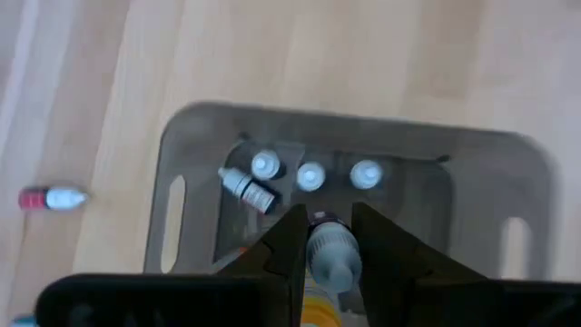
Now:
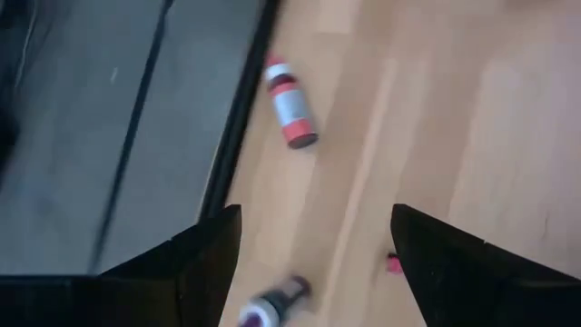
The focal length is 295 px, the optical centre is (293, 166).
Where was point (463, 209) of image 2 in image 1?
[106, 128]
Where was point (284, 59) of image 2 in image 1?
out of view
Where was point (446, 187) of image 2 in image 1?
[90, 105]
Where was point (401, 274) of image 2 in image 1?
[43, 210]
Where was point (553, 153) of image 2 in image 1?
[189, 63]
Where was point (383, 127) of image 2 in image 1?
[22, 36]
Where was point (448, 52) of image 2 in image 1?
out of view
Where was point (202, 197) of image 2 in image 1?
out of view
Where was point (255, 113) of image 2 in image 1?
out of view
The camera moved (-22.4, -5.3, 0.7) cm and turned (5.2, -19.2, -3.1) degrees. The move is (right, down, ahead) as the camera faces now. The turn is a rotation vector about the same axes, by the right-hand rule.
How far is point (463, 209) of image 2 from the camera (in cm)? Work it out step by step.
Match in image 1: (106, 128)
Lens distortion: small
Corrected for the turn = (106, 128) rotated by (-5.2, 19.2, 3.1) degrees = (226, 152)
Parallax in x = 226 − 463 = -237 px
Pixels from centre = 226 − 293 = -67 px
Depth = (focal length × move right − pixels from centre × move ahead) ÷ parallax = (295 × (-22.4) − (-67) × 0.7) ÷ (-237) = (-6608 − (-46.9)) ÷ (-237) = -6561.1 ÷ (-237) = 27.7 cm
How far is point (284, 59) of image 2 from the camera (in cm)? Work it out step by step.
Match in image 1: out of view, so can't triangulate
Estimated depth ≈ 36.7 cm
